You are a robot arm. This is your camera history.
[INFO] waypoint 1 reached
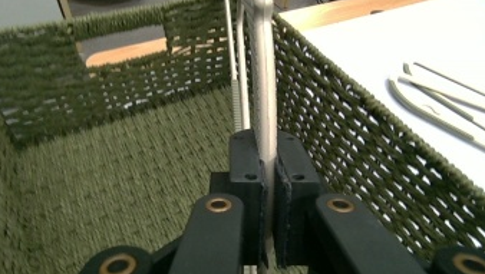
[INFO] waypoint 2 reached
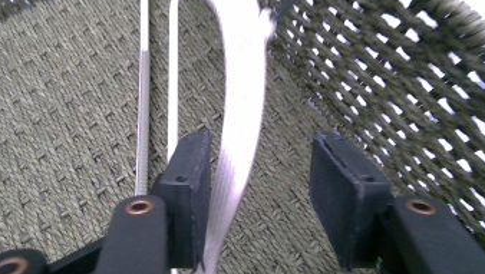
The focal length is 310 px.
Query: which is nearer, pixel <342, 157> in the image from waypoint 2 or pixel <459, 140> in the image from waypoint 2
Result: Pixel <342, 157> in the image from waypoint 2.
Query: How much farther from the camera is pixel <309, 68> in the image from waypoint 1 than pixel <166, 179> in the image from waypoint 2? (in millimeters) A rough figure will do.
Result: 192 millimeters.
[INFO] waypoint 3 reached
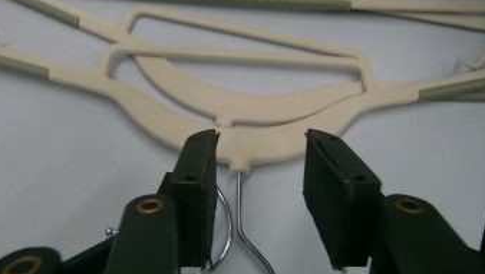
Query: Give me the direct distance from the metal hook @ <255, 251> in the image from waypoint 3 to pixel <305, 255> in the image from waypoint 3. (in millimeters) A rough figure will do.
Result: 22 millimeters.
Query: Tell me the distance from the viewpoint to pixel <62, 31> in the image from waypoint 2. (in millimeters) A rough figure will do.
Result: 240 millimeters.
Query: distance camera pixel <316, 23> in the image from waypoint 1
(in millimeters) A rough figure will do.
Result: 569 millimeters.
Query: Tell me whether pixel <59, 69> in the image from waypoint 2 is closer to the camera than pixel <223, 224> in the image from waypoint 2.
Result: No.
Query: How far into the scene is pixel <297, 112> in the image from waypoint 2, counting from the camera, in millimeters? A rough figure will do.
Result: 212 millimeters.
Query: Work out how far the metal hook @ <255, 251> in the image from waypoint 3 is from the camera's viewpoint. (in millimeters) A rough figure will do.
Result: 130 millimeters.
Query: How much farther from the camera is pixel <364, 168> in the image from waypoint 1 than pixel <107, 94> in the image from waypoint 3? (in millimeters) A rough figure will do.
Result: 91 millimeters.
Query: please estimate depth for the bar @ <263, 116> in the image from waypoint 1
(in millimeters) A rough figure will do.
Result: 89 millimeters.
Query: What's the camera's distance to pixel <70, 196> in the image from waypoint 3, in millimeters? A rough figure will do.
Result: 135 millimeters.
